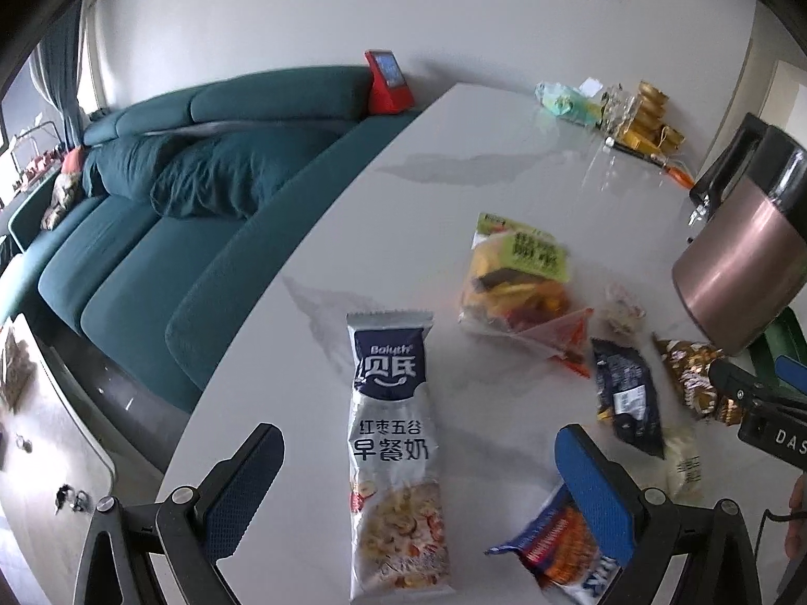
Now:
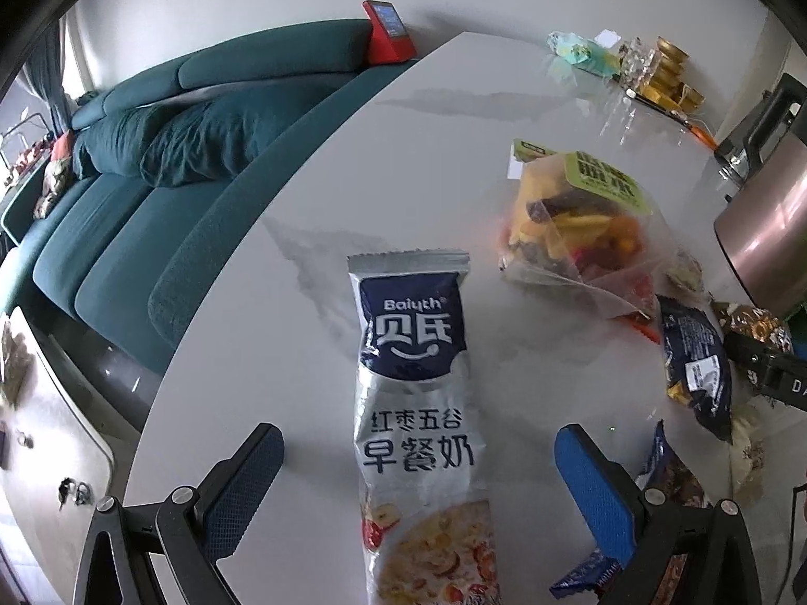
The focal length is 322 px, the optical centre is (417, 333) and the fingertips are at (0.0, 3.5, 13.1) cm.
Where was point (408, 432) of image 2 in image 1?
[384, 435]
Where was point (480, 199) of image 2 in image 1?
[450, 265]
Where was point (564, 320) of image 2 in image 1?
[508, 360]
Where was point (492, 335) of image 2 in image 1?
[449, 371]
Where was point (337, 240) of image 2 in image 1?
[340, 298]
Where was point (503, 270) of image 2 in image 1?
[460, 324]
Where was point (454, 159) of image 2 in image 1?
[432, 229]
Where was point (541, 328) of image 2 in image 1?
[488, 366]
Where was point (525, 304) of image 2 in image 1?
[477, 348]
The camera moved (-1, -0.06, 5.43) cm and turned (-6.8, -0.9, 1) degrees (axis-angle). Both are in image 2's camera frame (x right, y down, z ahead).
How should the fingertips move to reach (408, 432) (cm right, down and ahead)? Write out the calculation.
Match in image 1: (384, 435)
Lens distortion: small
With the camera's turn undone = (384, 435) rotated by (6.8, 0.9, -1) degrees = (391, 395)
Disparity in y = 395 - 432 = -37 px
Pixels from centre = 395 - 333 = 62 px
Depth = (focal length * move down - pixels from centre * move ahead) / disparity = (322 * (-0.06) - 62 * 5.43) / (-37) = (-19.32 - 336.66) / (-37) = -355.98 / (-37) = 9.6 cm
Right of the camera = (x - centre x) * depth / focal length = (408 - 417) * 9.6 / 322 = -0.3 cm
Down from the camera = (y - centre y) * depth / focal length = (432 - 333) * 9.6 / 322 = 3.0 cm
From the fingertips = (right, down, depth) - fingertips = (-0.3, 3.0, 9.6) - (0.0, 3.5, 13.1) = (-0.3, -0.5, -3.5) cm
Would closing now pinch that exact spot? maybe
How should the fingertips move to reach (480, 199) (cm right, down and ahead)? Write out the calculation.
Match in image 1: (450, 265)
Lens distortion: too large to triangulate
Depth by eye ≈ 17.6 cm
Right of the camera ≈ 3.8 cm
Down from the camera ≈ -7.9 cm
From the fingertips = (right, down, depth) - fingertips = (3.8, -7.9, 17.6) - (0.0, 3.5, 13.1) = (3.8, -11.4, 4.5) cm
Would closing now pinch that exact spot? no
